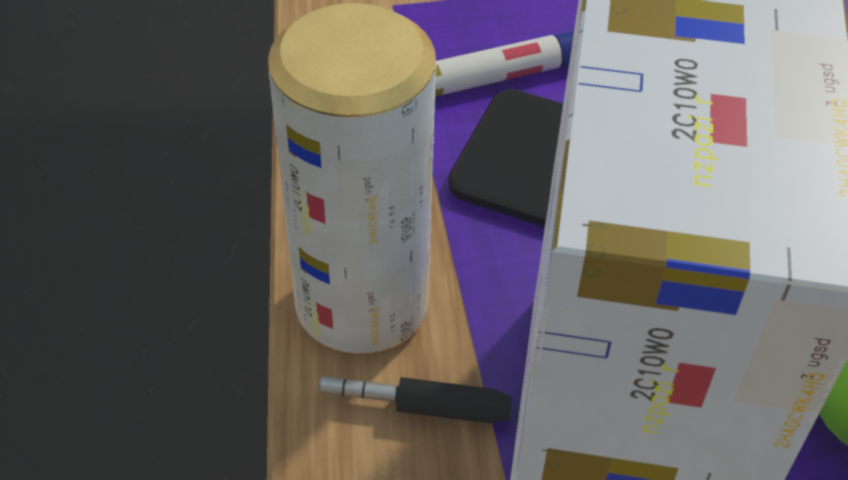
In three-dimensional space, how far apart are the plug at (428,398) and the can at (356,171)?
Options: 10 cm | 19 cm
10 cm

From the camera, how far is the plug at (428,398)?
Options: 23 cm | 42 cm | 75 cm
42 cm

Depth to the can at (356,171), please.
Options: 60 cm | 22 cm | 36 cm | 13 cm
36 cm

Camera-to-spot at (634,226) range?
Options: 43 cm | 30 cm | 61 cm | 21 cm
21 cm

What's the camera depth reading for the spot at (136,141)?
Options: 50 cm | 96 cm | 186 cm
186 cm

